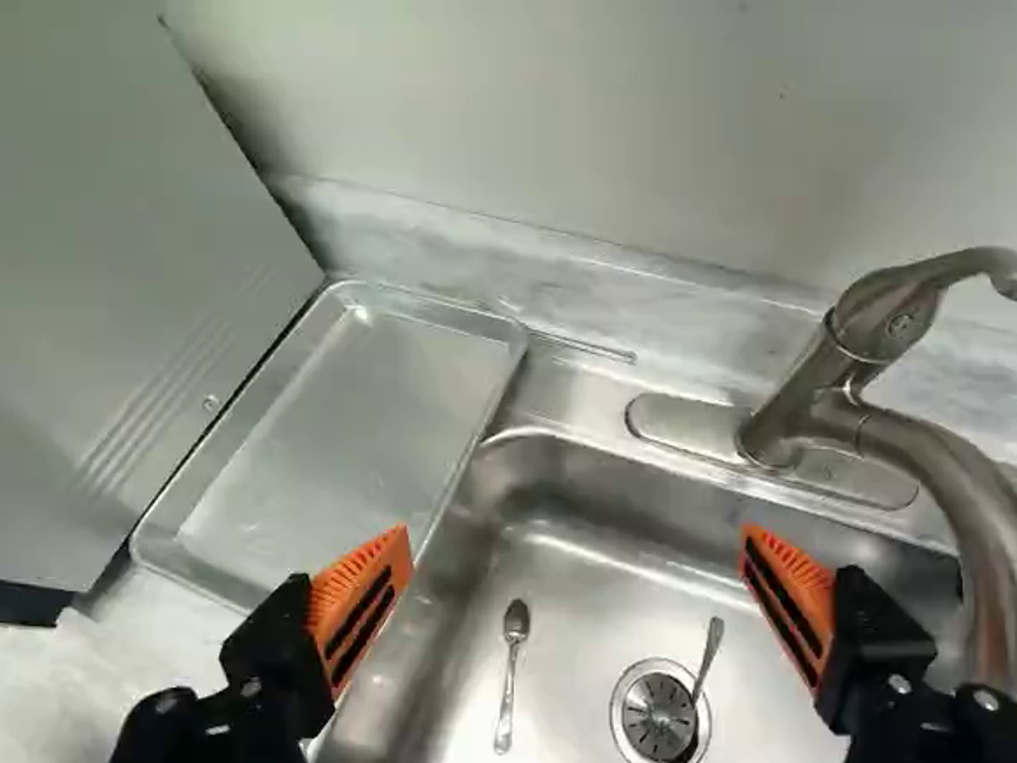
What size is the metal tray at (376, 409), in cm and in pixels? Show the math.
Physical size ≈ 32.0 cm
Edges: (229, 602), (457, 306)
Size in pixels = sqrt((457 - 229)^2 + (602 - 306)^2) = 374 px
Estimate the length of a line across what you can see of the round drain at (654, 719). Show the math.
Physical size ≈ 11.0 cm
Edges: (612, 726), (709, 710)
Size in pixels = sqrt((709 - 612)^2 + (726 - 710)^2) = 98 px
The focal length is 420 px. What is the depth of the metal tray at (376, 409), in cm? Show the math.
Distance from the camera = focal length * physical size / size in pixels = 420 * 32.0 / 374 = 35.9 cm
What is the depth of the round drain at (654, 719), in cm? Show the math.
Distance from the camera = focal length * physical size / size in pixels = 420 * 11.0 / 98 = 47.1 cm
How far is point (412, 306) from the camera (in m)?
0.440
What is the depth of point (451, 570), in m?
0.398
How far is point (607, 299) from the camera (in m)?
0.391
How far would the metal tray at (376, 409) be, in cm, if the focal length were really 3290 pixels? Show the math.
Distance from the camera = focal length * physical size / size in pixels = 3290 * 32.0 / 374 = 281.5 cm
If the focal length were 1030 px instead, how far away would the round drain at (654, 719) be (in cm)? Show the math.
Distance from the camera = focal length * physical size / size in pixels = 1030 * 11.0 / 98 = 115.6 cm
